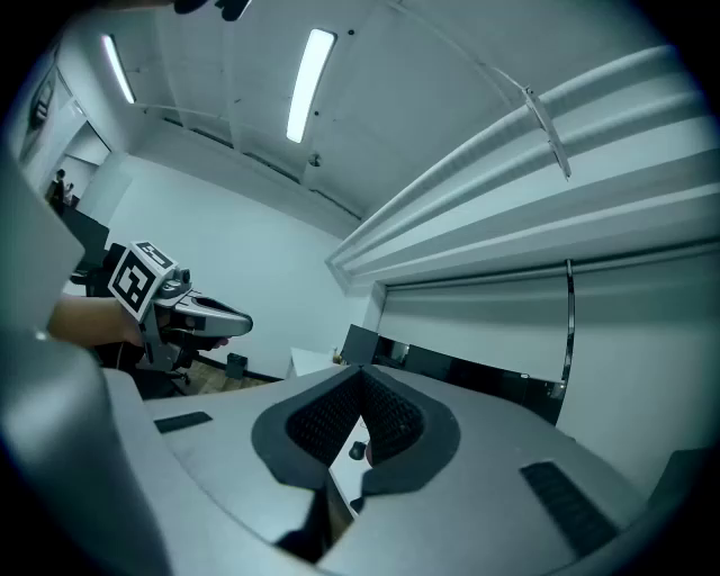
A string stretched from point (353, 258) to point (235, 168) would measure 261.1 cm.
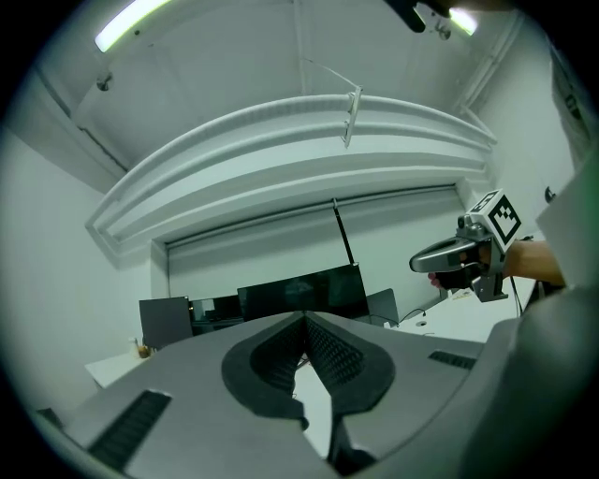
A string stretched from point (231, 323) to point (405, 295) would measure 151.7 cm.
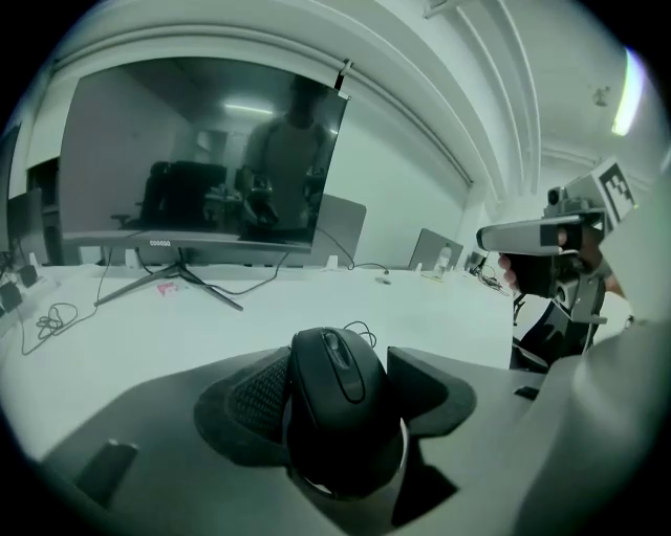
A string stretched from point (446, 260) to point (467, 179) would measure 123.9 cm.
